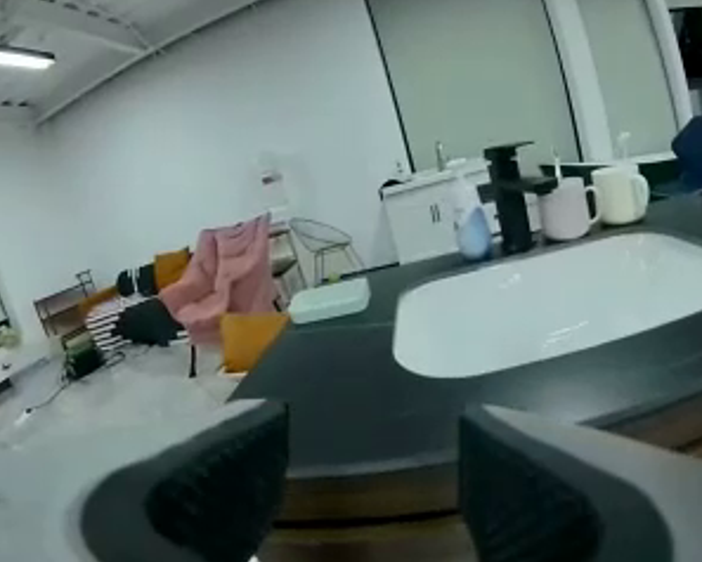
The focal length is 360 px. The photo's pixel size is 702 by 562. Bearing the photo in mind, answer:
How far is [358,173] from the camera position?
300.2 centimetres

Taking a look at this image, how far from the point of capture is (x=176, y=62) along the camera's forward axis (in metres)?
2.947

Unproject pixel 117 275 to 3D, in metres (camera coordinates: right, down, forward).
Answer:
(-2.703, -0.007, 3.764)

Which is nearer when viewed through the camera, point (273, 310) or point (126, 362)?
point (273, 310)

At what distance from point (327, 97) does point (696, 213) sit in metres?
2.933

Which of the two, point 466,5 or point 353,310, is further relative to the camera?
point 466,5

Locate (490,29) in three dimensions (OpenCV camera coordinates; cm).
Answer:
(121.1, -218.8, 249.3)

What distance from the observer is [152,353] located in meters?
2.940

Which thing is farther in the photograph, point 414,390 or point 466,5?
point 466,5

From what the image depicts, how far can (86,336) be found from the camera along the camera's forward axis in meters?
3.179

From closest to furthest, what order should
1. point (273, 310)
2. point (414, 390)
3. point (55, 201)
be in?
point (414, 390)
point (273, 310)
point (55, 201)

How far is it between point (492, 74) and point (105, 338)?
4.447 meters

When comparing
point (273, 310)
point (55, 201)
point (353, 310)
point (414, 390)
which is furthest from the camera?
point (55, 201)

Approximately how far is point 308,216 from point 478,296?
2.817m

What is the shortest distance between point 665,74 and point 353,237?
3418mm

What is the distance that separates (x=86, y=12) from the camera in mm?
2080

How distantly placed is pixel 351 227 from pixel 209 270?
1.282 m

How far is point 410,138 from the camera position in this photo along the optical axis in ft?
9.591

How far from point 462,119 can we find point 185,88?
2669mm

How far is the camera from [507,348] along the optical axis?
36.0 centimetres

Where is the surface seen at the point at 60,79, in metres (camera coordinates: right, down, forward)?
(-3.214, -2.053, 2.896)

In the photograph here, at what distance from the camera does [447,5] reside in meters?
2.496

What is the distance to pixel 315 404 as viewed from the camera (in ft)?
1.199
